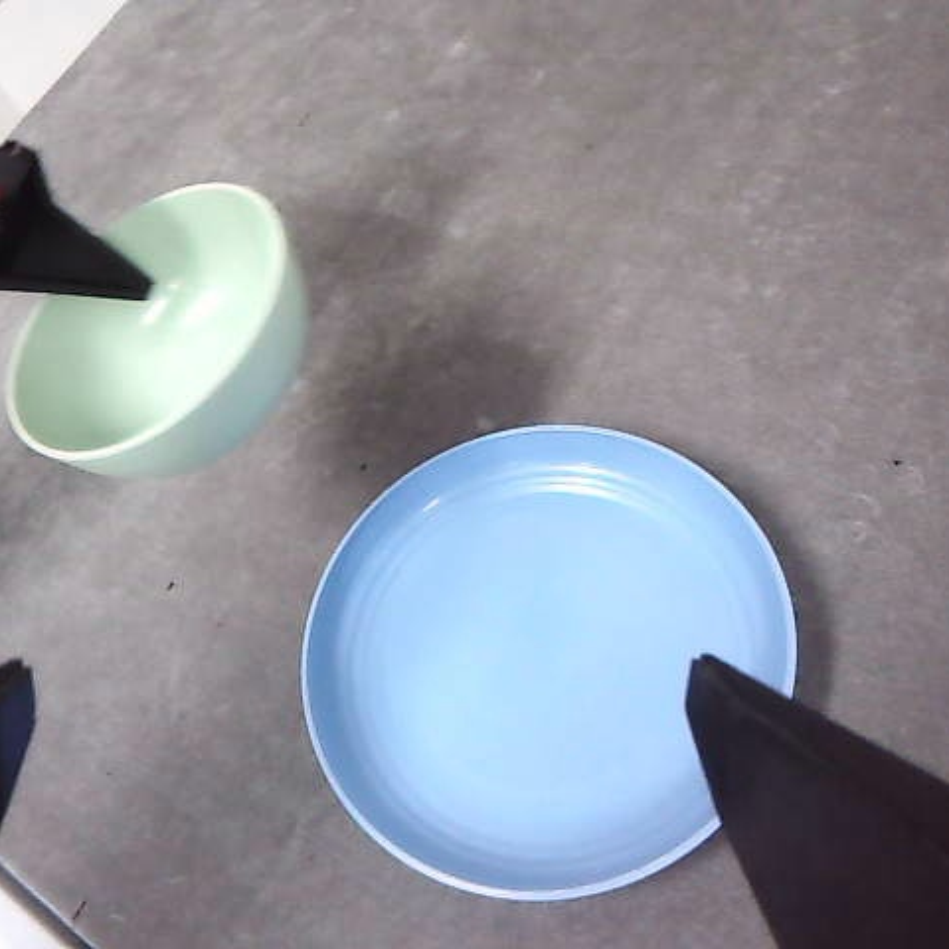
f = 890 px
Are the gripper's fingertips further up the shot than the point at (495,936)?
yes

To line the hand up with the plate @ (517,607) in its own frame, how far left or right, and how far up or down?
right by 6.8 cm; down by 12.3 cm

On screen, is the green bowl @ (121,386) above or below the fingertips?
above

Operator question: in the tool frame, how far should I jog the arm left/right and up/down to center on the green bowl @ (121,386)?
left by 11.0 cm; down by 4.0 cm

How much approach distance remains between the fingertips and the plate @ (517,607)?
23.5 cm

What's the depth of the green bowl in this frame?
41.1 cm

